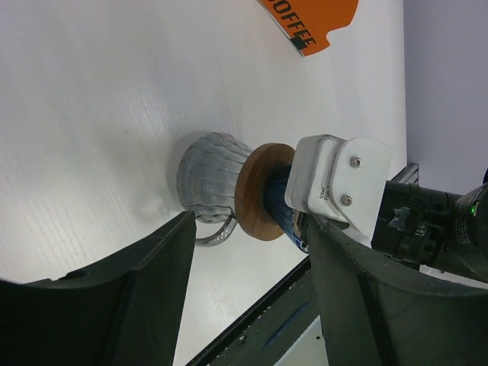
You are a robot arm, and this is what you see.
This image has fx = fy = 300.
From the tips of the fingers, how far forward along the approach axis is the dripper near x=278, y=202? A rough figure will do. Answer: 8 centimeters in the pointing direction.
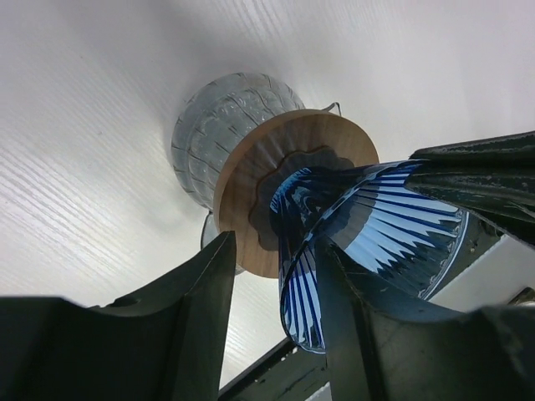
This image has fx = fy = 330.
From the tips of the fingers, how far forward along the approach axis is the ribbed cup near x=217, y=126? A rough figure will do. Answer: 9 centimeters in the pointing direction.
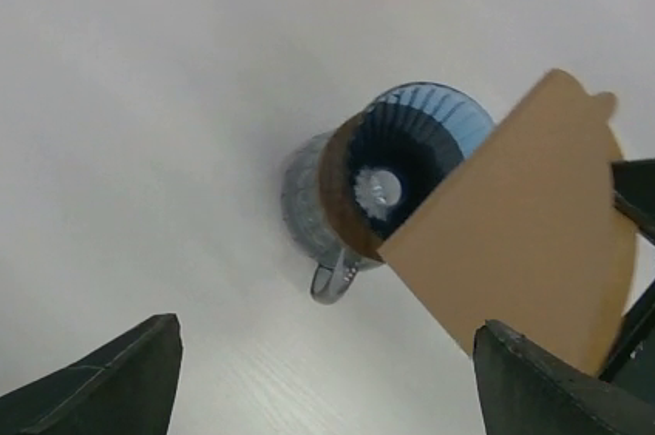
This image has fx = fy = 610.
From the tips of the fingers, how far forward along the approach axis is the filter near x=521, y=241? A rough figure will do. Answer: 8 centimeters in the pointing direction.
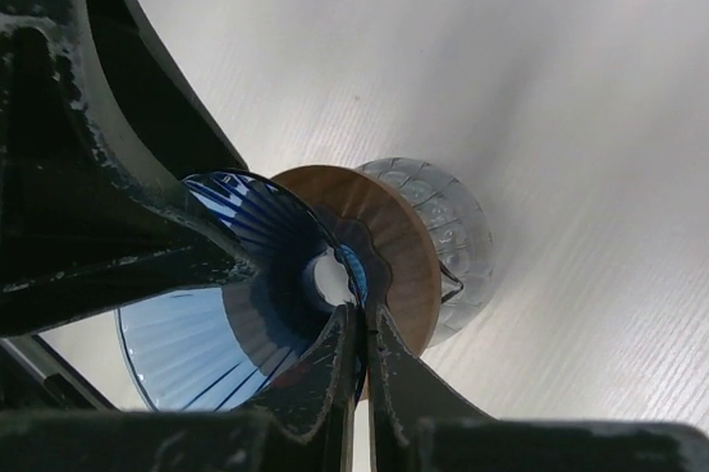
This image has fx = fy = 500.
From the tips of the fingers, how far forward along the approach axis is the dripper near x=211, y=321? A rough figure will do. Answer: 3 centimeters in the pointing direction.
